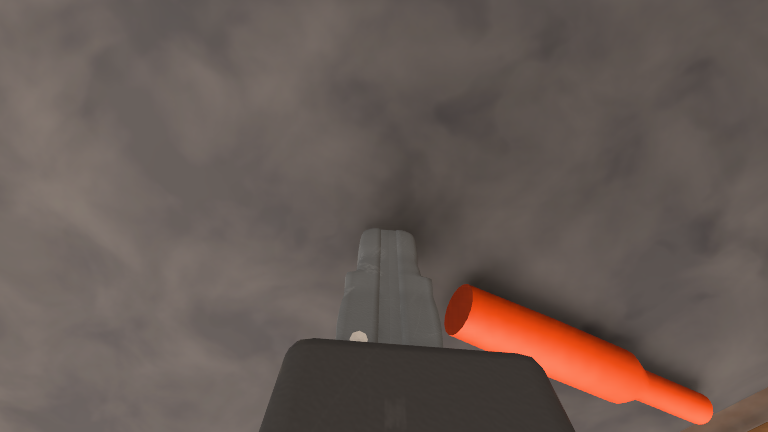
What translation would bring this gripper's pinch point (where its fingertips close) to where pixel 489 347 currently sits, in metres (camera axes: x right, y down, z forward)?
(0.041, 0.039, -0.007)

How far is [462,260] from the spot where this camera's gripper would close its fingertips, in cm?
3.2

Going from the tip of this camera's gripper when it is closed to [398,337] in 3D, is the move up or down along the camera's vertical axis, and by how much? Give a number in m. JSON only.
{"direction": "down", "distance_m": 0.017}

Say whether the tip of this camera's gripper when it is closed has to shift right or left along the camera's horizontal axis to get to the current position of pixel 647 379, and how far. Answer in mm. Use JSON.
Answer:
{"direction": "right", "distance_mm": 113}

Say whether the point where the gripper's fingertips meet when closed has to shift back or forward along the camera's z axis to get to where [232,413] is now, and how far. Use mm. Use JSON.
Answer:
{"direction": "forward", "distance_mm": 34}

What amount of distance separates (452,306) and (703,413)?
0.412 feet

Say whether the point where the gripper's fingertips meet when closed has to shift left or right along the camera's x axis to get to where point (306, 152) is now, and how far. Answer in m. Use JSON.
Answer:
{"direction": "left", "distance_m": 0.031}

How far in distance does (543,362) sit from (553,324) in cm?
1.6

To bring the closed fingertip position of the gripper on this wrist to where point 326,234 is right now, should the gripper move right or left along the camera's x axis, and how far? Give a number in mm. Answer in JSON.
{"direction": "left", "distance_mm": 25}

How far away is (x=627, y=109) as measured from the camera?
147 millimetres

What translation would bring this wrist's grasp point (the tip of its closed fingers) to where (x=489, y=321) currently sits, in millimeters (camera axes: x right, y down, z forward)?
(40, 28, -11)

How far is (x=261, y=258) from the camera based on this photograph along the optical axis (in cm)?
17.1

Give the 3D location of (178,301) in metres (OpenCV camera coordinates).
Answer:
(-0.091, 0.038, 0.179)

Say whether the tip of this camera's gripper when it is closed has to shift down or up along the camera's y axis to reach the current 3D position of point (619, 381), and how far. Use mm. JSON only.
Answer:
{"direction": "down", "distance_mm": 55}

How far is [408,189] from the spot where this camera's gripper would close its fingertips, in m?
0.027

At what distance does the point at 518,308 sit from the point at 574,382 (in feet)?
0.130

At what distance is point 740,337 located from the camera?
184 mm

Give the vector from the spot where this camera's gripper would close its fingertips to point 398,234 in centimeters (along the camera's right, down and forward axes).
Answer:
(0.5, -0.6, -0.9)

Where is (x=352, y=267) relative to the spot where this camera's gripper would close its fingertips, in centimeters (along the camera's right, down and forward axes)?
(-1.5, 0.9, 0.4)

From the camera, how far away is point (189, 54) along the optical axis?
142 millimetres
